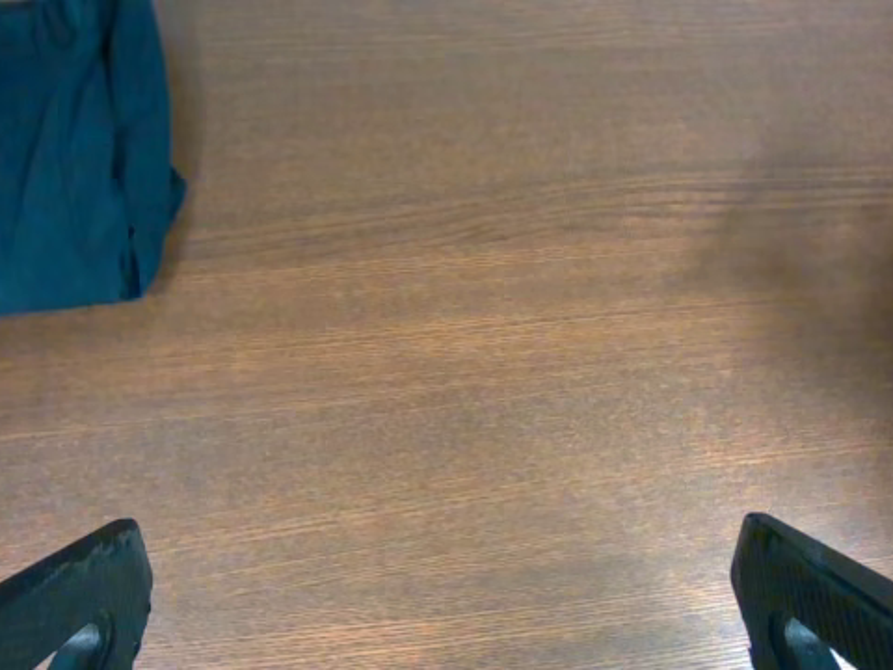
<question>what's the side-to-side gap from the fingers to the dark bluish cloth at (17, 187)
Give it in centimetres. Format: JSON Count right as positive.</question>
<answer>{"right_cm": -25.8}</answer>
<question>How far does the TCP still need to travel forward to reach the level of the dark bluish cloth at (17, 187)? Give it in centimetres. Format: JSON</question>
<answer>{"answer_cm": 29.1}</answer>
